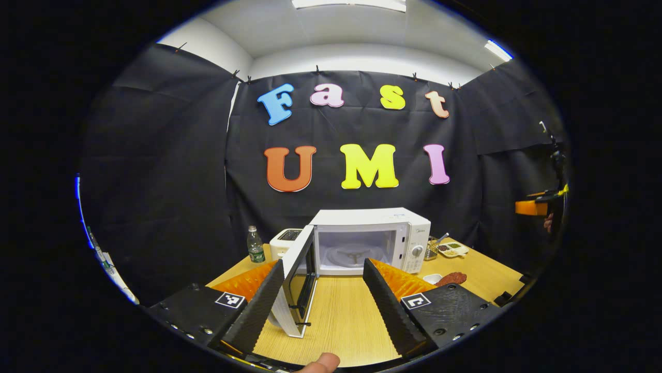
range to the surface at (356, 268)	53.2 centimeters
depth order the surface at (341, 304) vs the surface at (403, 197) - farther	The surface at (403, 197)
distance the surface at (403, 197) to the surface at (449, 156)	45.3 centimeters
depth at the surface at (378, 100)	88.7 centimeters
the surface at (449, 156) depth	82.8 centimeters
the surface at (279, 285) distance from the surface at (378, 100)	112.8 centimeters
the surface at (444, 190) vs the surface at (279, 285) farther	The surface at (444, 190)
